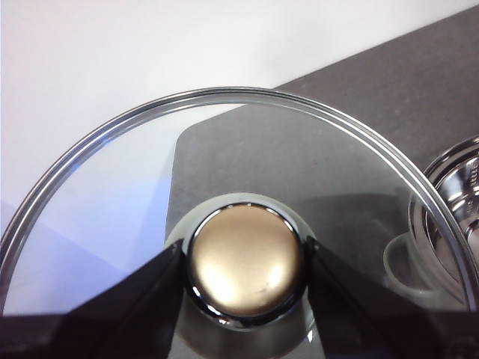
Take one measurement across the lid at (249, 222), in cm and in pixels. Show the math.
Physical size: about 20.9 cm
Endpoints: (10, 222), (456, 222)
Size in the image = 456 - 10 = 446 px
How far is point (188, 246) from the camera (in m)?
0.117
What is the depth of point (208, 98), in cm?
18.2
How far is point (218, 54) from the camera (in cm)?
76.0
